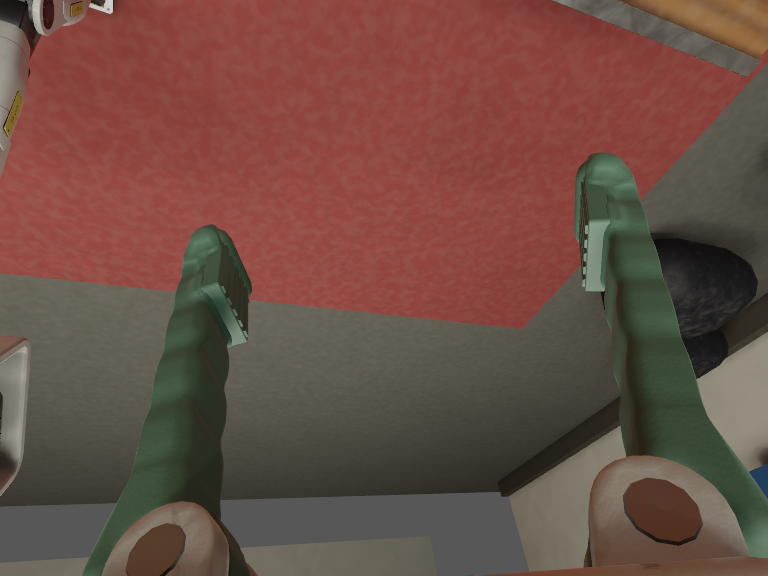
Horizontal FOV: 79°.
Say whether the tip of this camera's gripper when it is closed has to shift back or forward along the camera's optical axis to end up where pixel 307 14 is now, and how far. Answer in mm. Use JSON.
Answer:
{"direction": "forward", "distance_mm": 1338}

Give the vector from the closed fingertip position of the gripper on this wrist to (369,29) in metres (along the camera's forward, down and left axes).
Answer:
(1.397, -0.855, 0.055)

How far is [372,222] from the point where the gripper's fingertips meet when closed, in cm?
208.5

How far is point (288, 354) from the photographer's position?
3038 mm

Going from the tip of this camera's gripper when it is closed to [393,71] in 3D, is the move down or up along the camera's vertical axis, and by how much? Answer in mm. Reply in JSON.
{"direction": "up", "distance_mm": 768}

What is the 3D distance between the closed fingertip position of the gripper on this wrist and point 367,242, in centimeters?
217.3

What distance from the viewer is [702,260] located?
7.777 ft

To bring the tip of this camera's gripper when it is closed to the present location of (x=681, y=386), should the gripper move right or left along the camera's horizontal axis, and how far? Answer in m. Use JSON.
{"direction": "right", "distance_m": 0.047}

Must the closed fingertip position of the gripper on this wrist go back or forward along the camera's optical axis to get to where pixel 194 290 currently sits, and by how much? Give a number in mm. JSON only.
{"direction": "back", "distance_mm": 31}

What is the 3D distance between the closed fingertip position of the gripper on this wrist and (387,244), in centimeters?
219.9

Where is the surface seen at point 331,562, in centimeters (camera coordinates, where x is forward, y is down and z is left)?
(697.9, 413.8, 79.1)

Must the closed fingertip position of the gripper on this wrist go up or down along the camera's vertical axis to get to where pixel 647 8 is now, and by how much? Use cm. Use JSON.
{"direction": "up", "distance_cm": 47.0}

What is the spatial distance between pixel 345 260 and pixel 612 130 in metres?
1.371

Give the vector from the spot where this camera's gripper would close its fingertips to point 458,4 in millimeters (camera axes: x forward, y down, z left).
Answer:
(1372, -925, -243)

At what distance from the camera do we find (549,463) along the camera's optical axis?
16.420 ft

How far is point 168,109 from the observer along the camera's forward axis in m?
1.693

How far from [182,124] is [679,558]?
1.973 meters

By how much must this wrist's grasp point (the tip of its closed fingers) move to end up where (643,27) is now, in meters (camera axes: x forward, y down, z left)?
(0.655, -0.445, -0.459)

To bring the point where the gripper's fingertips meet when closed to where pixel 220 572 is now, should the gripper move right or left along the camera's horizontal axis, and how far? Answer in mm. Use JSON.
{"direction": "left", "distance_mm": 32}

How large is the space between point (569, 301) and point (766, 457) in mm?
1802
